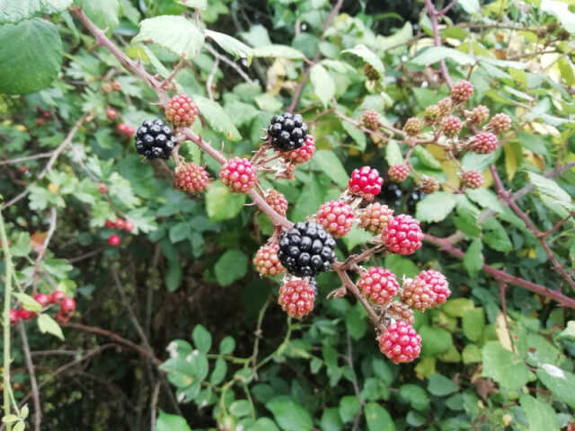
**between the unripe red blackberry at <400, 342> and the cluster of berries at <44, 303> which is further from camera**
The cluster of berries

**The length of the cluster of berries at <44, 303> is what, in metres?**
0.039 m

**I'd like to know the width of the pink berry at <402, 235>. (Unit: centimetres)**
1.4 cm

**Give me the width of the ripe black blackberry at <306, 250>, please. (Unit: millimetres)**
18 mm

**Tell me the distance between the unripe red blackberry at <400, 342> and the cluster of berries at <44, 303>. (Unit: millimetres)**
217 mm

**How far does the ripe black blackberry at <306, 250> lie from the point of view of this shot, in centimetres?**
16.0 cm

